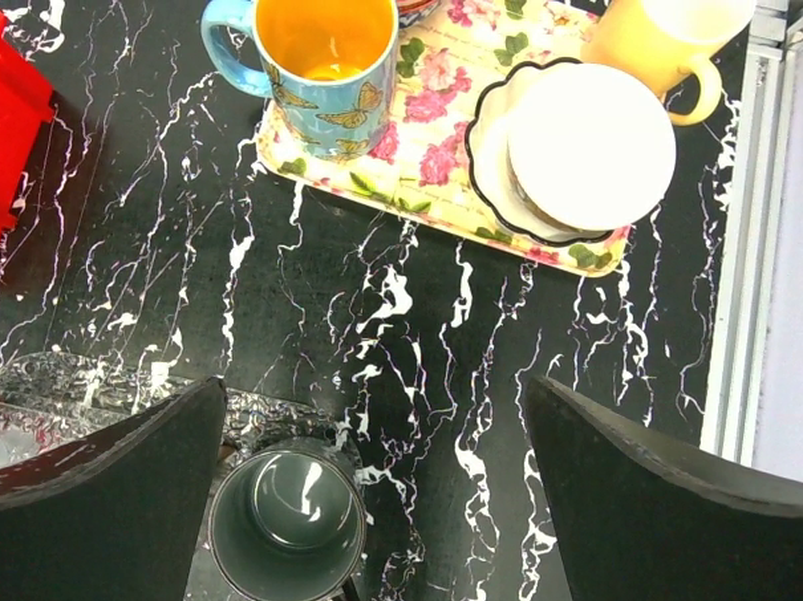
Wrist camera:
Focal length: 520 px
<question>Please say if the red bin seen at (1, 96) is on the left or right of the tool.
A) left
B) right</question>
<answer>A)</answer>
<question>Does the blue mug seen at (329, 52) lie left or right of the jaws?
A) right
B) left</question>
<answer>B)</answer>
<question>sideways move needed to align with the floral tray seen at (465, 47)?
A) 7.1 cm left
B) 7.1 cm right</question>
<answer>B)</answer>
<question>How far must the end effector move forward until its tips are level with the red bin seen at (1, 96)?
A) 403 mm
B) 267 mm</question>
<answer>B)</answer>
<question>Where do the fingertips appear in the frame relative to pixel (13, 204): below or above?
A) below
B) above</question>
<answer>A)</answer>
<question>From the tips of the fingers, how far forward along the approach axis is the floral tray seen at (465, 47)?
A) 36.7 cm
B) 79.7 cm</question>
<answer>A)</answer>
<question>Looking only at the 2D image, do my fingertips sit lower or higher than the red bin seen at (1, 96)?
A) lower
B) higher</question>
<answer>A)</answer>
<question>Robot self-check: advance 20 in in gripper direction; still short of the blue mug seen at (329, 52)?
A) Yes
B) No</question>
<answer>B)</answer>
